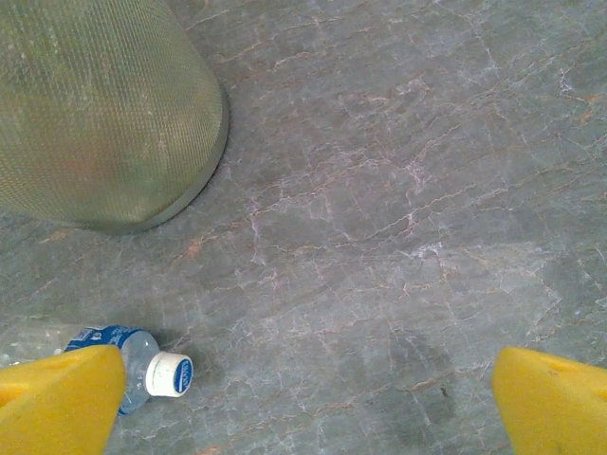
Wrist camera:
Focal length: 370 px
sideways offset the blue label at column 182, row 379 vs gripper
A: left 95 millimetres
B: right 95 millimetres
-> A
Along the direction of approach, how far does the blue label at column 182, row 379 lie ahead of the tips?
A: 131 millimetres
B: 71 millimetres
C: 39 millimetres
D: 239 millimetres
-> A
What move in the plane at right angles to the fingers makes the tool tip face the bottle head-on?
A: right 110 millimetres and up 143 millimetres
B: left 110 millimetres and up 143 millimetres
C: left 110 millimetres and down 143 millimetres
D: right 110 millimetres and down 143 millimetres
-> C
